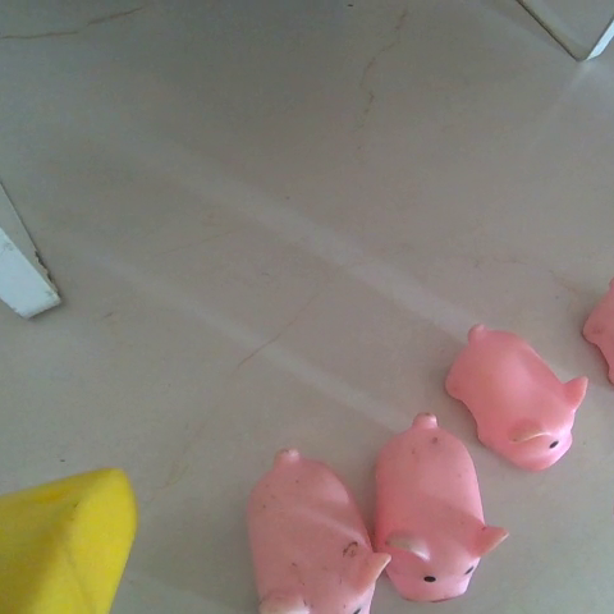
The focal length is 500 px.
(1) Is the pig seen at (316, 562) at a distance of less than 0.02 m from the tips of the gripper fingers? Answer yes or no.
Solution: no
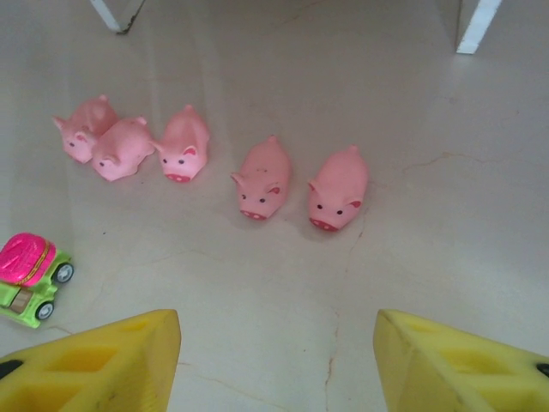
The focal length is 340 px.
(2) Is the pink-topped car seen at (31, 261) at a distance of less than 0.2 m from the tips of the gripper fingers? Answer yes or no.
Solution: yes
